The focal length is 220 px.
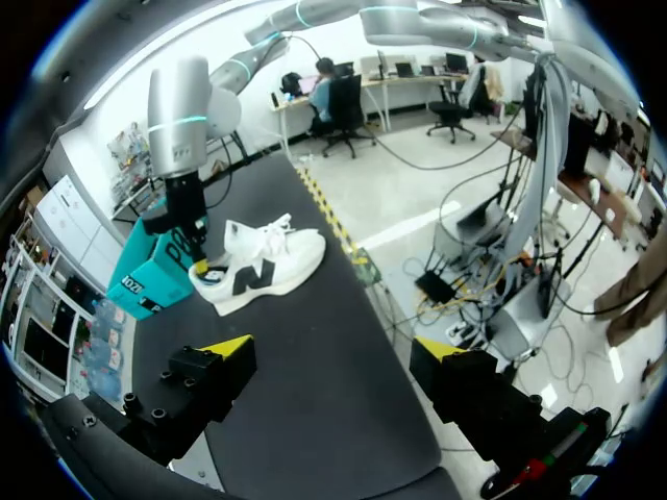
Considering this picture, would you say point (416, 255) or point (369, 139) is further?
point (369, 139)

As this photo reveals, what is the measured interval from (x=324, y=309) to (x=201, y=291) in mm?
249

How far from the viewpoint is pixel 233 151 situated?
2.797 metres

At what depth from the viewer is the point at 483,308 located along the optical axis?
865 millimetres

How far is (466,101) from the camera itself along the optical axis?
185.1 cm

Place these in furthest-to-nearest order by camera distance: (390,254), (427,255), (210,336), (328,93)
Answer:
1. (328,93)
2. (390,254)
3. (427,255)
4. (210,336)

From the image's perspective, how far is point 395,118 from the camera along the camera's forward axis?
121.88 inches

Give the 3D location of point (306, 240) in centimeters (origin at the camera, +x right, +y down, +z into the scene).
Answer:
(-5.4, -3.1, 43.8)

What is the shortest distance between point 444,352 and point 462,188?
2.032 meters

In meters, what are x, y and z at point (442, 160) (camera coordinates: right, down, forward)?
(1.155, -1.012, 1.992)

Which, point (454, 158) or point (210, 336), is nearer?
point (210, 336)

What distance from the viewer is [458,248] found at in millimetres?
930

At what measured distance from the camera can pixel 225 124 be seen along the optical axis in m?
0.299

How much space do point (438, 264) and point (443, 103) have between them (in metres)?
2.442

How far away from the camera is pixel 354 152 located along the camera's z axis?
241.6 cm

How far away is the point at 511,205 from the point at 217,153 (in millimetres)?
3699

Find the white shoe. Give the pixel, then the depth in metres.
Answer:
(270, 266), 0.407 metres

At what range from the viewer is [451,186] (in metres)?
1.697
